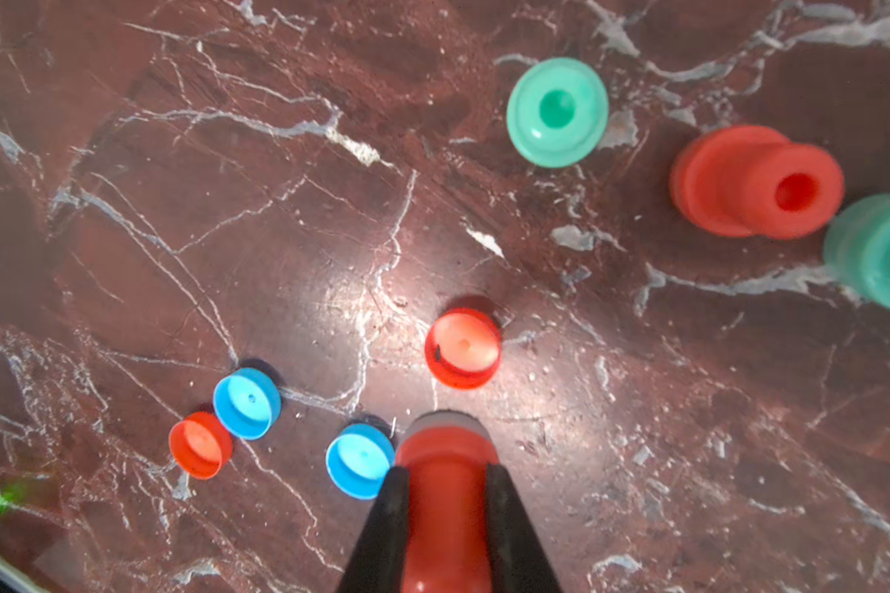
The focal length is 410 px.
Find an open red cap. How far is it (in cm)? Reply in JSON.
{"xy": [462, 348], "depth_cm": 14.2}
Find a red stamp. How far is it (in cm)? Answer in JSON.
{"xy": [444, 525], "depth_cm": 7.7}
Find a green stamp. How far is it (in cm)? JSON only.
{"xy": [556, 111], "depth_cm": 8.9}
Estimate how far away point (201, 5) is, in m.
0.14
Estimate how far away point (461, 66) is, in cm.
12.6
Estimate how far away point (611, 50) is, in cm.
11.6
